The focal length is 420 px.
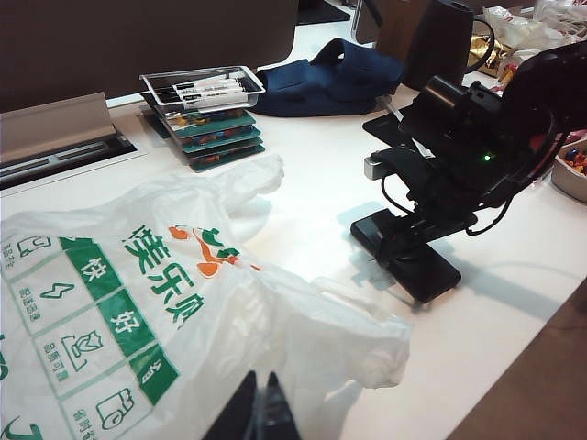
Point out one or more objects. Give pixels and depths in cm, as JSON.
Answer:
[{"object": "bag", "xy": [183, 339], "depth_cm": 26.3}]

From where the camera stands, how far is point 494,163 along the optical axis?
1.263ft

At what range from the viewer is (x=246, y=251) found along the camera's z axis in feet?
1.15

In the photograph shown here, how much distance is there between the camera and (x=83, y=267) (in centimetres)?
30.6

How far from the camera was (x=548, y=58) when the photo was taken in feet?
1.07

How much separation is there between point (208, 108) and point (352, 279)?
353mm

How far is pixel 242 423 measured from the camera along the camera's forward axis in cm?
7.9

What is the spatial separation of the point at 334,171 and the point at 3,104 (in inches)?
19.63

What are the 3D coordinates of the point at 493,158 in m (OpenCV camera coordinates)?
(0.176, -0.058, 0.384)

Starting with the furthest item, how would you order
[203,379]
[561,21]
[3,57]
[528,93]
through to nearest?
[561,21], [3,57], [528,93], [203,379]

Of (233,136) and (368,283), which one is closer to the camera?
(368,283)

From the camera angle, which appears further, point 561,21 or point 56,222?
point 561,21

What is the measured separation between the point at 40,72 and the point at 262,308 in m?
0.56

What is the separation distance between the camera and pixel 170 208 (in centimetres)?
35.2

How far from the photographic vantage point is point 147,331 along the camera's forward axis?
282 millimetres

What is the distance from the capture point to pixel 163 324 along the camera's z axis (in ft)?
0.94

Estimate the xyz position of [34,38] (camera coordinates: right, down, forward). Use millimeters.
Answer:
(-372, -254, 579)

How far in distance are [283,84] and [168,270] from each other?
1.789 ft
